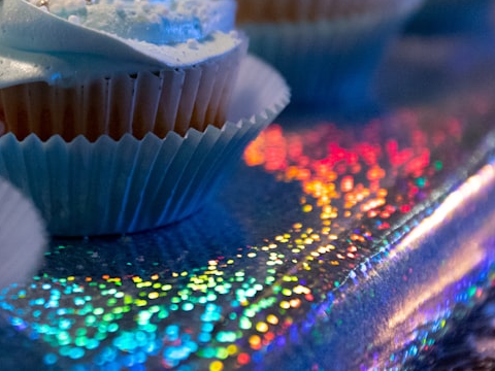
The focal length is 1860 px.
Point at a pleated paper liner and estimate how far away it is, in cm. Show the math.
Location: (139, 165)
Opposite edges: (32, 198), (286, 103)
Size in the image = √((286 - 32)² + (198 - 103)²) = 271 px
Real size ≈ 6.2 cm
Distance from the camera = focal length × real size / size in the image = 1860 × 6.2 / 271 = 42.6 cm
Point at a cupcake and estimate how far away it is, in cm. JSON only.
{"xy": [93, 56], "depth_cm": 41.1}
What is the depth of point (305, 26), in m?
0.514
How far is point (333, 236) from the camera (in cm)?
41.9
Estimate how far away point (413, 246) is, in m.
0.419
